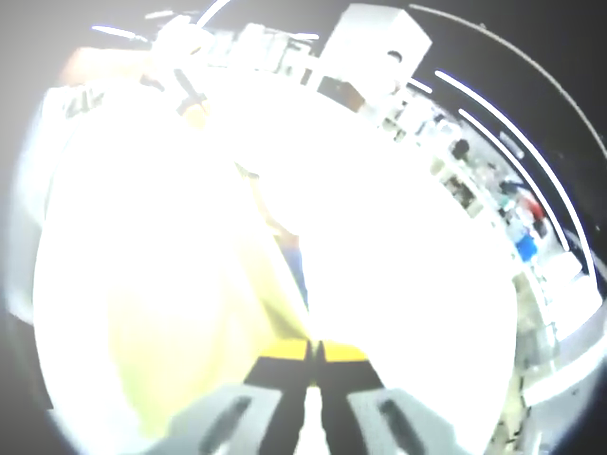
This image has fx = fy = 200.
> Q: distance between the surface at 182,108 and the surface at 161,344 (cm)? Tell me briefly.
My estimate is 28.1 cm.
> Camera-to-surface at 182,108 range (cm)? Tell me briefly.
About 18.1 cm from the camera.
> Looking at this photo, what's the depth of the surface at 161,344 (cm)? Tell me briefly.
It's 10.3 cm away.
